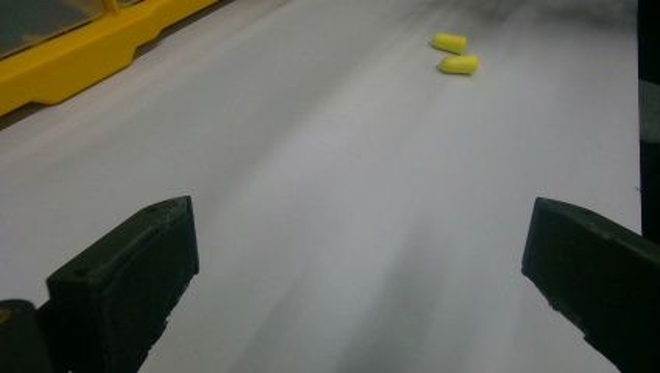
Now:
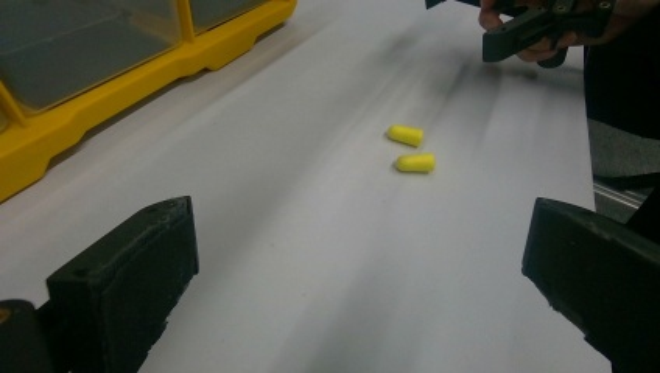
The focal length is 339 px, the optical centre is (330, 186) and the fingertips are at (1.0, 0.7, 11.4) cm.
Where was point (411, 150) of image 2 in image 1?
[455, 55]
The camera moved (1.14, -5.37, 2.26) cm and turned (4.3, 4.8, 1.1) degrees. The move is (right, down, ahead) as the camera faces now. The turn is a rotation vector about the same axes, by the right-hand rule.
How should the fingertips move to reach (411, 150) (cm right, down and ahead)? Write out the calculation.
Match in image 1: (455, 55)
Lens distortion: small
Without the rotation = (455, 55) rotated by (-4.3, -4.8, -1.1) degrees = (419, 84)
Disparity in y = 84 − 150 = -66 px
Pixels from centre = 84 − 186 = -102 px
Depth = (focal length × move down − pixels from centre × move ahead) / disparity = (339 × (-5.37) − (-102) × 2.26) / (-66) = (-1820.43 − (-230.52)) / (-66) = -1589.91 / (-66) = 24.1 cm
Right of the camera = (x − centre x) × depth / focal length = (411 − 330) × 24.1 / 339 = 5.8 cm
Down from the camera = (y − centre y) × depth / focal length = (150 − 186) × 24.1 / 339 = -2.6 cm
Offset = (right, down, depth) − fingertips = (5.8, -2.6, 24.1) − (1.0, 0.7, 11.4) = (4.8, -3.3, 12.7) cm
Would the fingertips close on that exact spot? no
